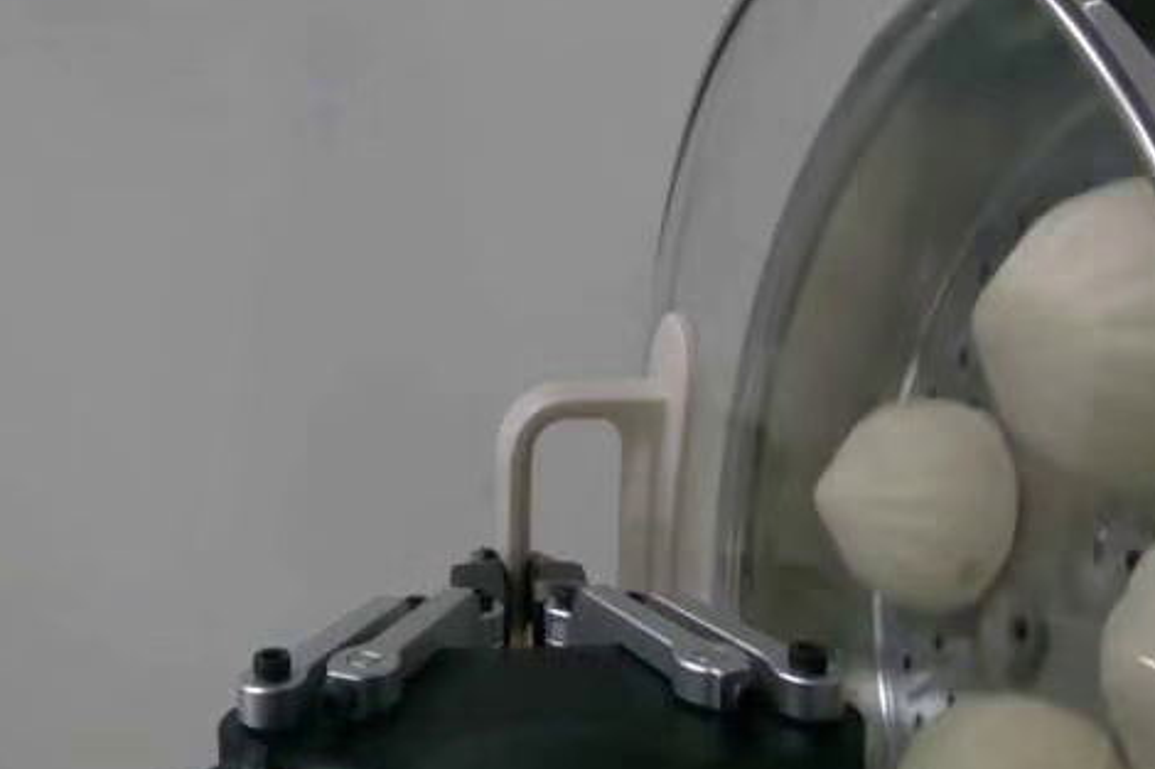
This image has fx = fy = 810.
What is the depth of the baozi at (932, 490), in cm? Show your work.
Actual size: about 7.2 cm
Endpoints: (870, 588), (982, 412)
Apparent size = sqrt((982 - 870)^2 + (588 - 412)^2) = 209 px
Distance from the camera = focal length * actual size / apparent size = 810 * 7.2 / 209 = 27.9 cm
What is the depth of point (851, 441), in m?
0.31
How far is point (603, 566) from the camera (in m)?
0.54
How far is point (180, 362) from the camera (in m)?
0.55
